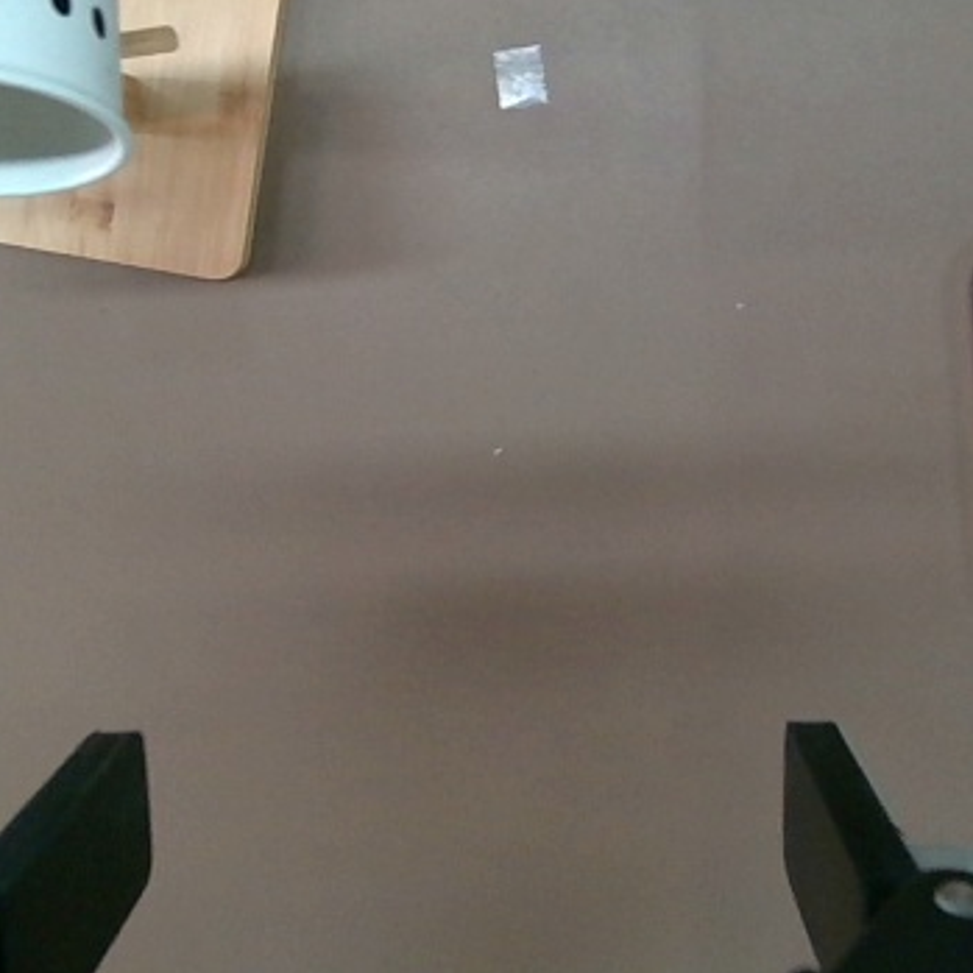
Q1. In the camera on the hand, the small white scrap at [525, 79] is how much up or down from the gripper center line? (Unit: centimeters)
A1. Up by 16 centimeters.

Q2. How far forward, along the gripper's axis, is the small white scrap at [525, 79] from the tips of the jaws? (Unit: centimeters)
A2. 40 centimeters.

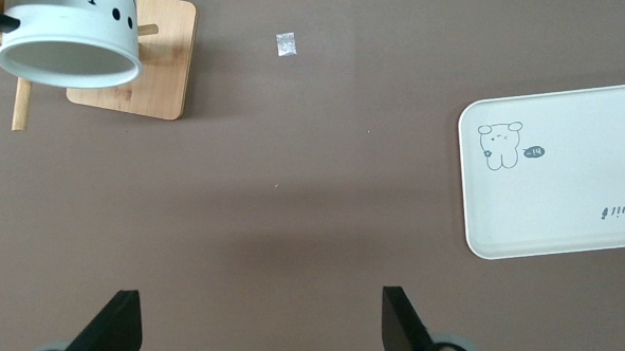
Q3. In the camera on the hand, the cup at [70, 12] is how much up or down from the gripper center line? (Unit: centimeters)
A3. Up by 14 centimeters.

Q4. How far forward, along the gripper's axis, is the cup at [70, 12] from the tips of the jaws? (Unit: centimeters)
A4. 12 centimeters.

